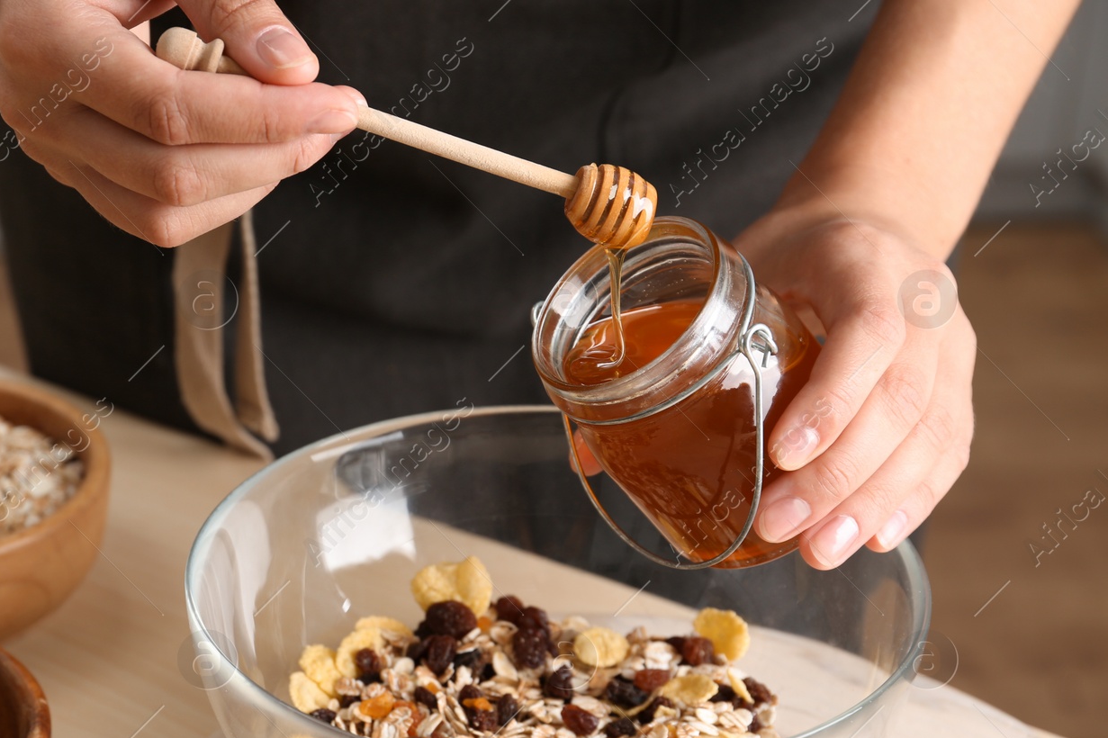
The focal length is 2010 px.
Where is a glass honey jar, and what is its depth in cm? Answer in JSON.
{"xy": [675, 388], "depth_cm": 55.5}
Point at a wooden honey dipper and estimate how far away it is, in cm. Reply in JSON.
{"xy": [582, 192], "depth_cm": 55.7}
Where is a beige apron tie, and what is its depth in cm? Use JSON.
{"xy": [210, 341], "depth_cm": 79.7}
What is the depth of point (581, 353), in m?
0.603
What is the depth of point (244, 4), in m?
0.557
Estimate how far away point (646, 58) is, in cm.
80.7
